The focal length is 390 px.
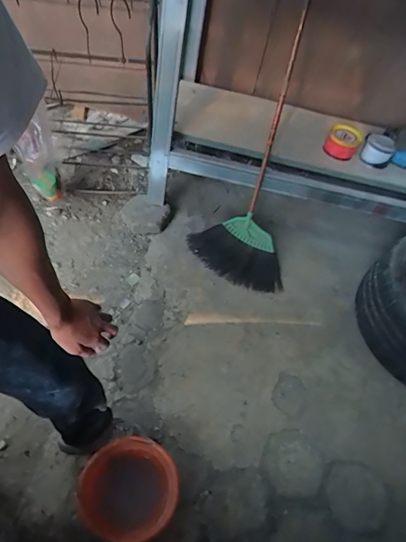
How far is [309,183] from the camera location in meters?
1.439

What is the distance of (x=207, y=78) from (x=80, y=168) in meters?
0.690

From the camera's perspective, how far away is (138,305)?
145.8 cm

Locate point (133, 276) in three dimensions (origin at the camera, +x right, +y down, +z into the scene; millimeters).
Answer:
(-277, 22, 1541)

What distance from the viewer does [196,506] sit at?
3.512 ft

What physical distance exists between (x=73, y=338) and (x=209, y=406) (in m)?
0.712

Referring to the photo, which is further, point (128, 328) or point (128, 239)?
point (128, 239)

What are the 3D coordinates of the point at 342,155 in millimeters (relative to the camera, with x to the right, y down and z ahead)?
(513, -424, 1442)

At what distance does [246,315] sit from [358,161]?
0.701 metres

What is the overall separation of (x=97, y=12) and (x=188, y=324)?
39.70 inches

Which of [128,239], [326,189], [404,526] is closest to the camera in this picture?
[404,526]

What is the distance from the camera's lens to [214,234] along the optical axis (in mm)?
1598

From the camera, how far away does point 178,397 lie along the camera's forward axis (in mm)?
1231

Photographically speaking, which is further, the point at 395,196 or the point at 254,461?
the point at 395,196

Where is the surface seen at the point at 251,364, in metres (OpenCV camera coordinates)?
(0.171, 0.331, 1.348)

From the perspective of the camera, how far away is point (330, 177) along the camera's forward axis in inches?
55.31

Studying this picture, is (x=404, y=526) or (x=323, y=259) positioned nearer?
(x=404, y=526)

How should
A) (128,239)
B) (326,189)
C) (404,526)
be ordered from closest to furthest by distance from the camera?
(404,526) < (326,189) < (128,239)

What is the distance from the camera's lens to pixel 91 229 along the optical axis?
1.660 metres

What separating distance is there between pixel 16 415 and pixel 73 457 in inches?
9.06

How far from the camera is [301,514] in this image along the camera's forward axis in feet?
3.462

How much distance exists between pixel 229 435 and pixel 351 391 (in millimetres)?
488

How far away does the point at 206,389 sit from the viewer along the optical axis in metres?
1.252
